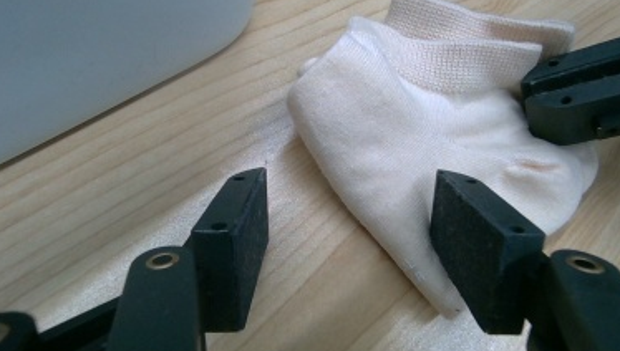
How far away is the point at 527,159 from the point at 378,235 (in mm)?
54

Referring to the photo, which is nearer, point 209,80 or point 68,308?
point 68,308

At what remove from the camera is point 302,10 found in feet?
0.53

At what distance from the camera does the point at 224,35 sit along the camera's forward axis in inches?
5.17

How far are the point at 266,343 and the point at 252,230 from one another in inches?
1.39

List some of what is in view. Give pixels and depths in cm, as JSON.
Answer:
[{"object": "sock", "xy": [428, 134], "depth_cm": 10.1}]

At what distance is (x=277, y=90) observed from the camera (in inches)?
5.37

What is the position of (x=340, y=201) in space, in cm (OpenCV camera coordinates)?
(1.0, 0.8, 11.8)

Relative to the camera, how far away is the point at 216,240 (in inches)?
2.63

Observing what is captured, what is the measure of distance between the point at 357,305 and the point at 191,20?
3.97 inches

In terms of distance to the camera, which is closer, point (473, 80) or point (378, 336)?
point (378, 336)

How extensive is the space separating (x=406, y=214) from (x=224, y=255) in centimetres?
5.0

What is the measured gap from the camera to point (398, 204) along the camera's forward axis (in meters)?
0.10

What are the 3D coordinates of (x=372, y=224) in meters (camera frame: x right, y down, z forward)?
(0.019, 0.015, 0.108)

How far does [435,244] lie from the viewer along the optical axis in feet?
0.30

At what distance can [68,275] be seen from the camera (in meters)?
0.10

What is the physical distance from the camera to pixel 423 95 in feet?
0.36

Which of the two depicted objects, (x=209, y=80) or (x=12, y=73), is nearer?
(x=12, y=73)
